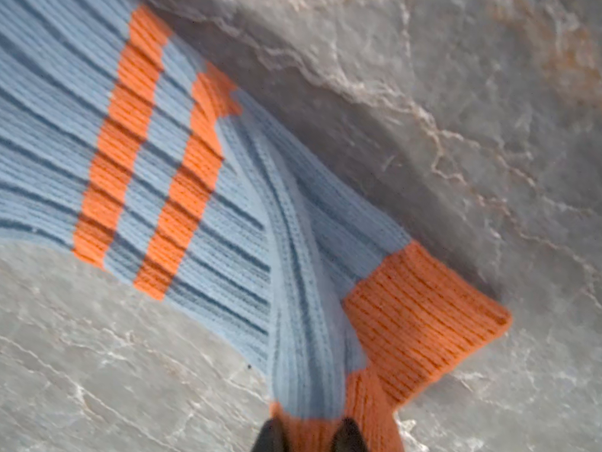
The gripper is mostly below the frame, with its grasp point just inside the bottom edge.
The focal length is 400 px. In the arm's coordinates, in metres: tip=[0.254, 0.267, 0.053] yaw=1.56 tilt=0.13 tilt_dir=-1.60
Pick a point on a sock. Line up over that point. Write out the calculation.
Sock: at (106, 150)
Where the gripper would land: (306, 446)
Gap right in the image ≈ -0.059 m
Gap up in the image ≈ 0.055 m
Image right, in the arm's axes = (cos(yaw), sin(yaw)) = (cos(1.56), sin(1.56)) = (0.011, 1.000)
Image up, in the arm's axes = (-sin(yaw), cos(yaw)) = (-1.000, 0.011)
Move = gap right * image right + gap up * image up = -0.059 * (0.011, 1.000) + 0.055 * (-1.000, 0.011) = (-0.056, -0.058) m
Goal = tip + move = (0.254, 0.267) + (-0.056, -0.058) = (0.198, 0.209) m
Length of the move = sqrt((-0.056)^2 + (-0.058)^2) = 0.081 m
Already lined up (within 0.02 m)? 0.081 >= 0.02, so no
